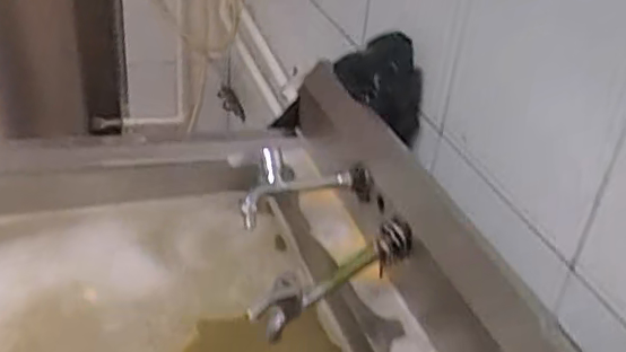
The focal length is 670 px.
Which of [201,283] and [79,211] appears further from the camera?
[79,211]

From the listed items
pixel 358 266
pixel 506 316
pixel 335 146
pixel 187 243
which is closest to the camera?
pixel 506 316

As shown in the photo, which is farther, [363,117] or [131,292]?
[363,117]

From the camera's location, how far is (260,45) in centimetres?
204.1

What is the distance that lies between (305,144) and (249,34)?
100.7 centimetres

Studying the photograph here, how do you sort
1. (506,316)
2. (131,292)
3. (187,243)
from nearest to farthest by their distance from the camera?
1. (506,316)
2. (131,292)
3. (187,243)

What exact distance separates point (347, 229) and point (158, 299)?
26.4 centimetres

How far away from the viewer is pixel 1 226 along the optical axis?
93.0 cm

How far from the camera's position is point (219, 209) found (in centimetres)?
104.0

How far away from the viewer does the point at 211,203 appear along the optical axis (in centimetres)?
103.4

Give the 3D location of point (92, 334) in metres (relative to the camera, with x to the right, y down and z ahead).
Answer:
(-0.259, 0.186, 0.782)

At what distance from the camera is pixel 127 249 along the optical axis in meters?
0.905

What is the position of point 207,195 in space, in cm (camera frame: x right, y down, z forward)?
(-16.7, 3.1, 105.4)

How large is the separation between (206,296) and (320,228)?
6.96 inches

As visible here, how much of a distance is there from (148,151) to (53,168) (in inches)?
5.33

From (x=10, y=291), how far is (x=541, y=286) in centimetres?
65.1

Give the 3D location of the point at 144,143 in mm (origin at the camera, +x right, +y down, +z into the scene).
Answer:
(-253, -48, 1000)

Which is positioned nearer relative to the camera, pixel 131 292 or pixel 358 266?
pixel 358 266

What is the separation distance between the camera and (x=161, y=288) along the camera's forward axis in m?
0.863

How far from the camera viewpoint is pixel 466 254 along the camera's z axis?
0.652m

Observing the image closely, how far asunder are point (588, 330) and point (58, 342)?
23.95 inches

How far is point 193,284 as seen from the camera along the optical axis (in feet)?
2.881

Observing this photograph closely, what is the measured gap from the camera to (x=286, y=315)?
2.331 ft
